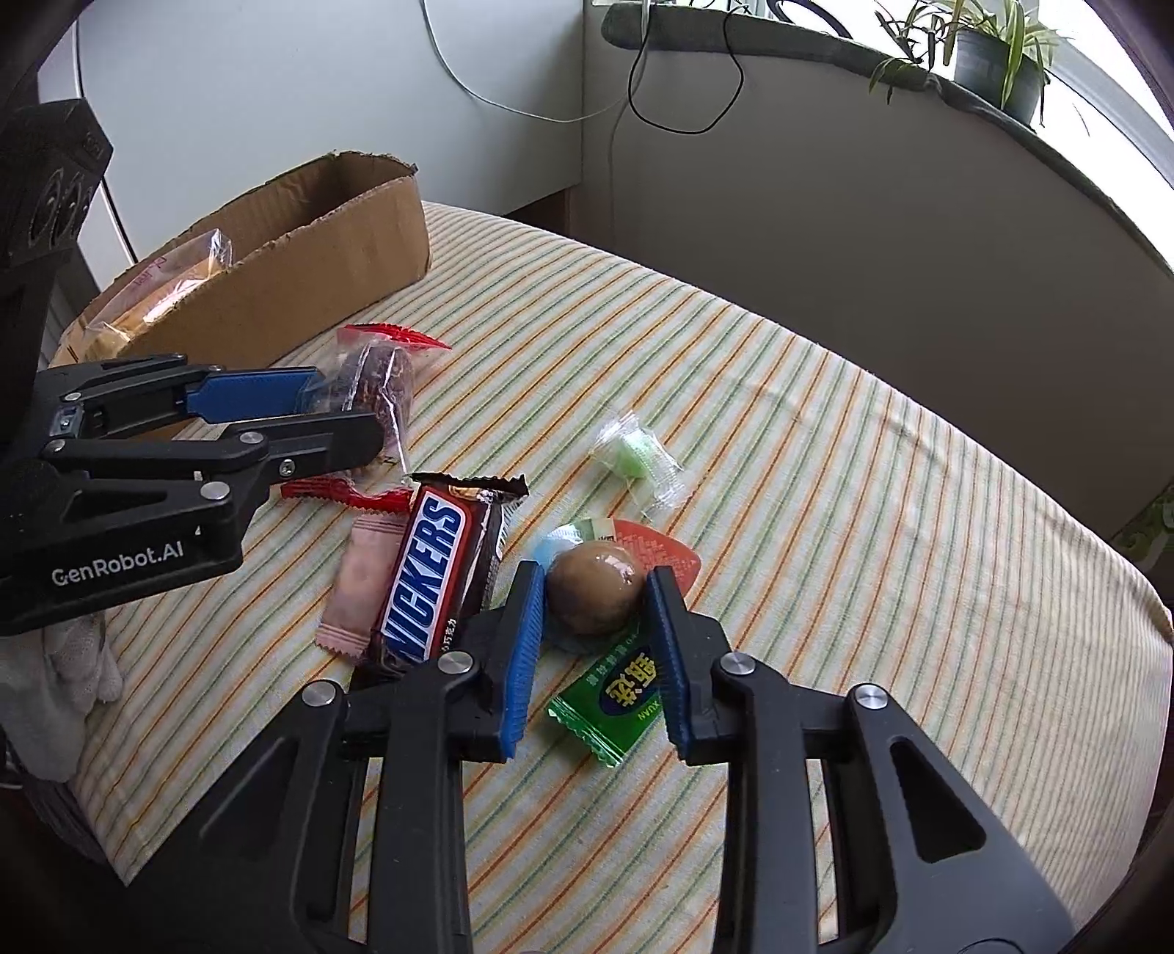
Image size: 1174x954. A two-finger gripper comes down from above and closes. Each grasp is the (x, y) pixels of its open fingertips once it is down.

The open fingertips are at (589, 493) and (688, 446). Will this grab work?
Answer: Yes

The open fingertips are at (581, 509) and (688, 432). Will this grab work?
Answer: Yes

